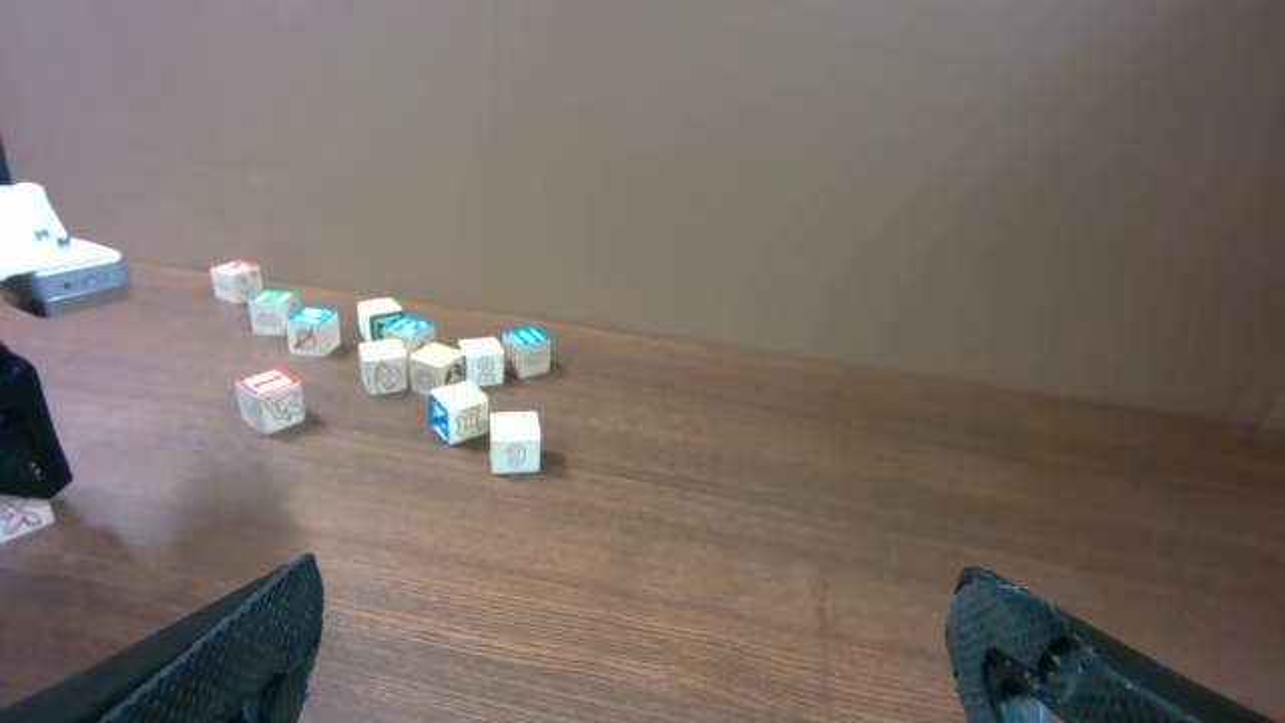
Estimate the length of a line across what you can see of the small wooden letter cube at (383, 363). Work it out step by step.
True size ≈ 4.1 cm
Opposite edges: (383, 340), (383, 394)
Size in the image = 394 − 340 = 54 px
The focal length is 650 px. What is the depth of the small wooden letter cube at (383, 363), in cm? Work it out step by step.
Depth = focal length × true size ÷ size in the image = 650 × 4.1 ÷ 54 = 49.4 cm
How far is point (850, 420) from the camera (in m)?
0.527
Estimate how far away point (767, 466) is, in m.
0.455
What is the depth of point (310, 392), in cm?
48.0
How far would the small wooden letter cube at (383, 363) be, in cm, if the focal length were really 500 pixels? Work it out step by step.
Depth = focal length × true size ÷ size in the image = 500 × 4.1 ÷ 54 = 38.0 cm
